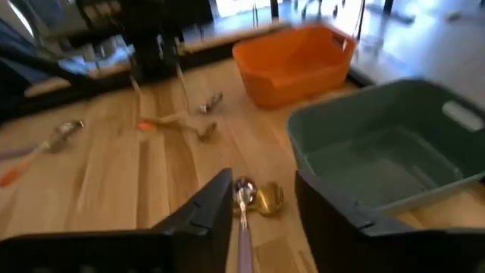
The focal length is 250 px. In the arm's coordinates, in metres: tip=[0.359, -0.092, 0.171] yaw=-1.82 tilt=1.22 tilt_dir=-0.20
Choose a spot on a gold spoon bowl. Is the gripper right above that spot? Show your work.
Gold spoon bowl: at (267, 199)
Spot straight below the gripper: below the image
Gap right in the image ≈ -0.010 m
Gap up in the image ≈ 0.105 m
Image right, in the arm's axes = (cos(yaw), sin(yaw)) = (cos(-1.82), sin(-1.82)) = (-0.247, -0.969)
Image up, in the arm's axes = (-sin(yaw), cos(yaw)) = (0.969, -0.247)
Move = gap right * image right + gap up * image up = -0.010 * (-0.247, -0.969) + 0.105 * (0.969, -0.247) = (0.104, -0.016) m
Target = tip + move = (0.359, -0.092) + (0.104, -0.016) = (0.463, -0.108) m
Length of the move = sqrt(0.104^2 + (-0.016)^2) = 0.105 m
Lined up (within 0.02 m)? 0.105 >= 0.02, so no
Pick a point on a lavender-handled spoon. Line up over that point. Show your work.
Lavender-handled spoon: at (244, 216)
Spot straight below the gripper: below the image
Gap right in the image ≈ -0.041 m
Gap up in the image ≈ 0.093 m
Image right, in the arm's axes = (cos(yaw), sin(yaw)) = (cos(-1.82), sin(-1.82)) = (-0.247, -0.969)
Image up, in the arm's axes = (-sin(yaw), cos(yaw)) = (0.969, -0.247)
Move = gap right * image right + gap up * image up = -0.041 * (-0.247, -0.969) + 0.093 * (0.969, -0.247) = (0.100, 0.017) m
Target = tip + move = (0.359, -0.092) + (0.100, 0.017) = (0.459, -0.075) m
Length of the move = sqrt(0.100^2 + 0.017^2) = 0.101 m
Lined up to begin with (within 0.02 m)? 0.101 >= 0.02, so no
